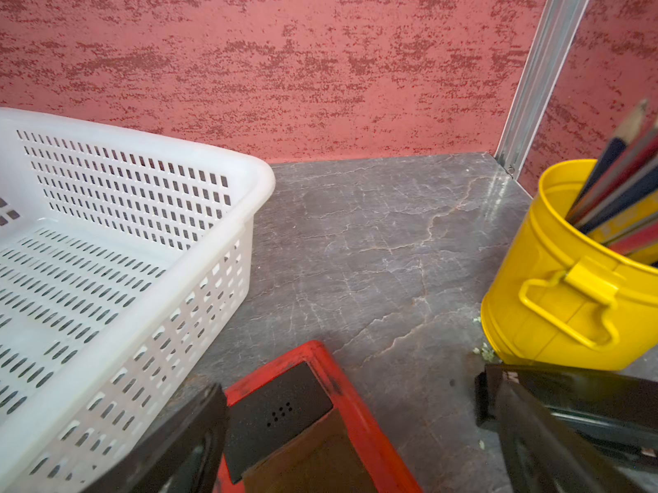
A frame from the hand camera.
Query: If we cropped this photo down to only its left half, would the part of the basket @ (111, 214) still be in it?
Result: Yes.
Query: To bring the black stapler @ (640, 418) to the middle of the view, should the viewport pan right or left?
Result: Right.
